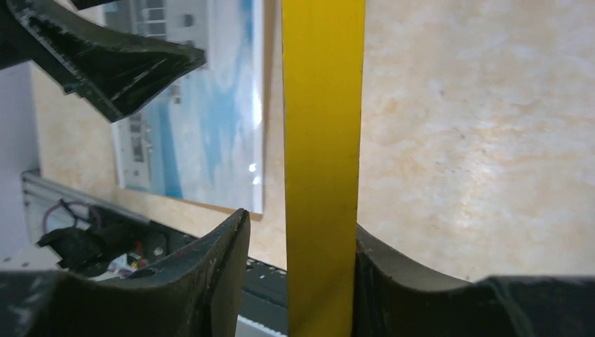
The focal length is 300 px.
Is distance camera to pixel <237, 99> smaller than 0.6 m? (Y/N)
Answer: Y
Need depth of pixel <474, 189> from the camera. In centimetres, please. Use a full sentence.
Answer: Seen from the camera, pixel <474, 189> lies at a depth of 35.9 cm.
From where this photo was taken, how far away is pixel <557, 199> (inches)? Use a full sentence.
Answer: In this image, the depth of pixel <557, 199> is roughly 13.1 in.
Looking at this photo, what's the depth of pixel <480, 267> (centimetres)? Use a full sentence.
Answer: Pixel <480, 267> sits 37.7 cm from the camera.
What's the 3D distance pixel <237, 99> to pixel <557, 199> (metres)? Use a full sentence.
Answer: The actual distance between pixel <237, 99> and pixel <557, 199> is close to 0.411 m.
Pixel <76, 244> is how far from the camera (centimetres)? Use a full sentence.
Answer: From the lens, pixel <76, 244> is about 47.0 cm away.
